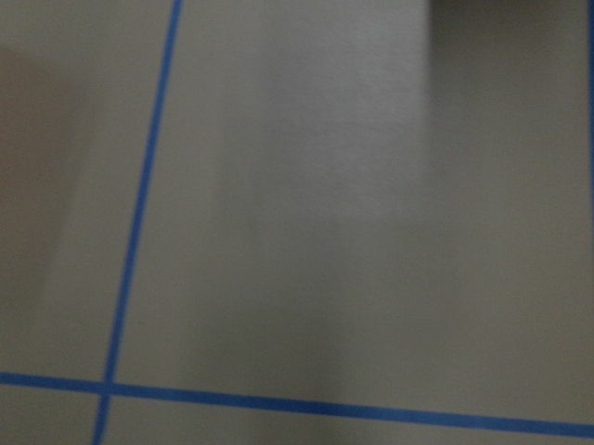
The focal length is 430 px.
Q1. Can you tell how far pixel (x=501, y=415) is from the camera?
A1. 33.4 centimeters

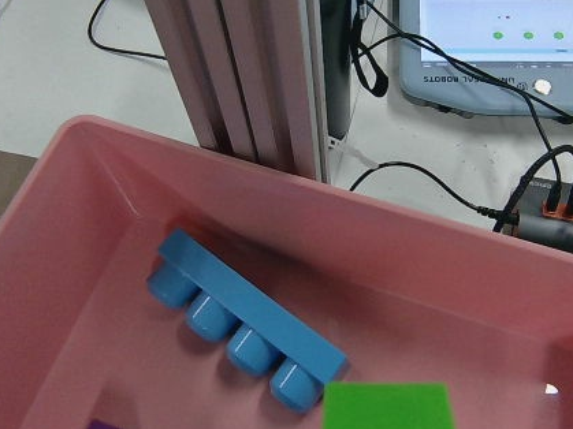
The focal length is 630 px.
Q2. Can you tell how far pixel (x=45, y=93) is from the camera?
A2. 63.6 centimeters

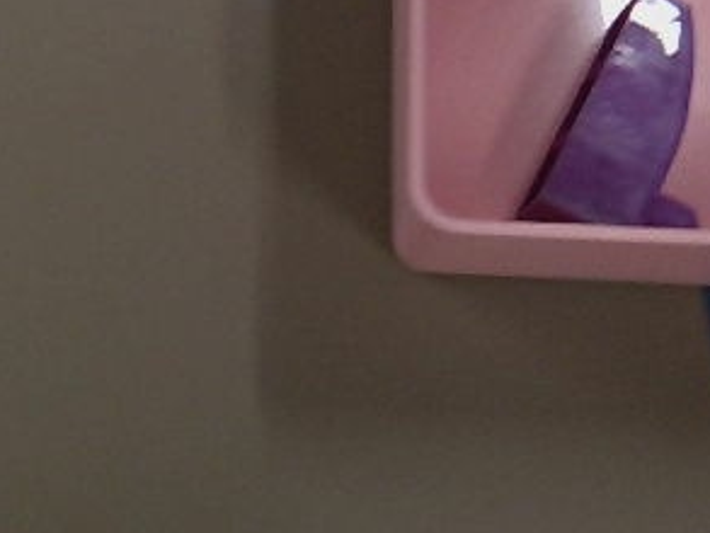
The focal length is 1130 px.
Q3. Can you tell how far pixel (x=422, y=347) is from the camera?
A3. 42.8 centimeters

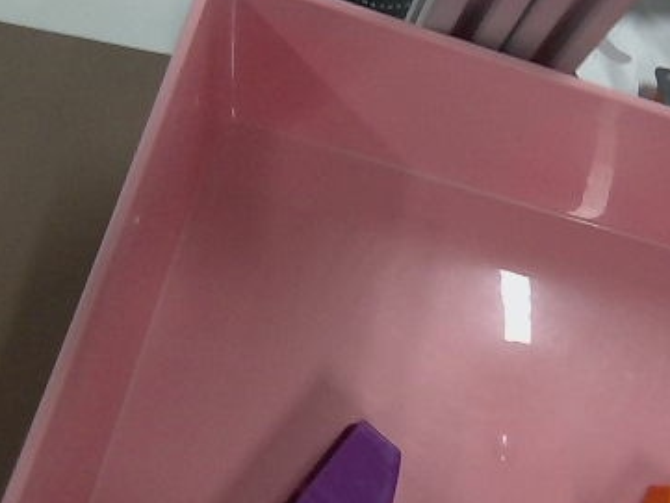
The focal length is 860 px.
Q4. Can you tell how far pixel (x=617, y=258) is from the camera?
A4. 39.0 centimeters

